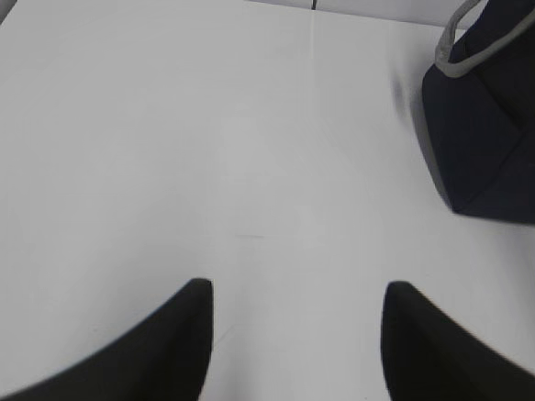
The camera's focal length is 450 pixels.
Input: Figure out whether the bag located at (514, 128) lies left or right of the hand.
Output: right
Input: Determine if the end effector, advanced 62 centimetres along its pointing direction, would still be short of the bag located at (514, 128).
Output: no
